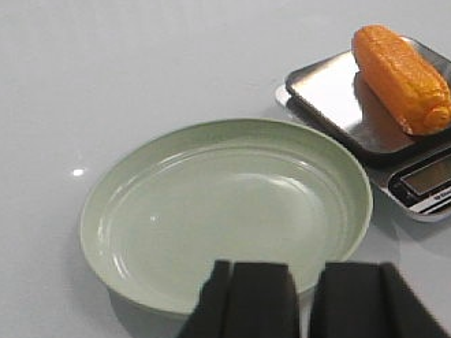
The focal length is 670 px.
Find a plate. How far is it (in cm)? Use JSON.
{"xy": [228, 189], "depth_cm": 50.1}
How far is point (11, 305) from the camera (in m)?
0.43
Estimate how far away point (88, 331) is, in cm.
41.0
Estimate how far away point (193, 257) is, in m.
0.45
